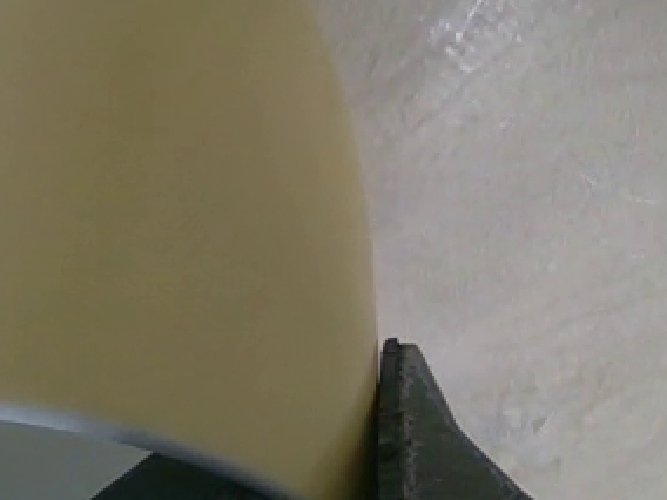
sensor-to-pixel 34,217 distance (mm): 98
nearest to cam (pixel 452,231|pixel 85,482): pixel 85,482
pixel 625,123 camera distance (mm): 212
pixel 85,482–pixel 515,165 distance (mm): 118
